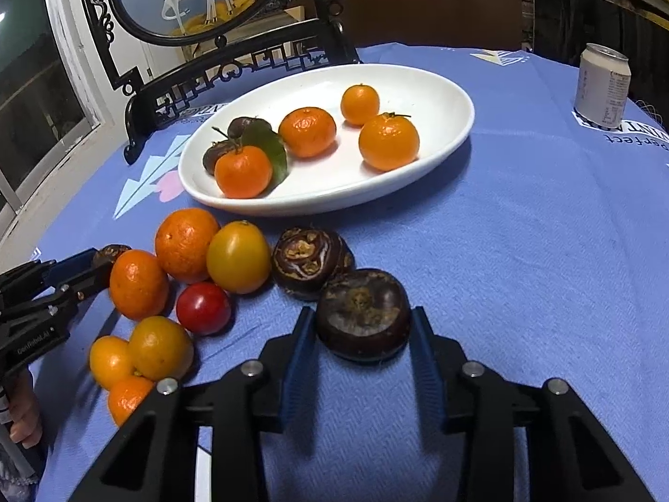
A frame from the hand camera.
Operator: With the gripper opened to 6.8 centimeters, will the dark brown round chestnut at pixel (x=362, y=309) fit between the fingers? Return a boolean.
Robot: True
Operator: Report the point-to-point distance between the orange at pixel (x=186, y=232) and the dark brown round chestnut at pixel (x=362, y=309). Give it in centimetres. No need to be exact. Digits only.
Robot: 11
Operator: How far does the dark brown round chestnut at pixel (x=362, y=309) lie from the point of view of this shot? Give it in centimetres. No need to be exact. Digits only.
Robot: 12
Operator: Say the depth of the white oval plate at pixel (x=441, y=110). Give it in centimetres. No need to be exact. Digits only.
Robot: 23
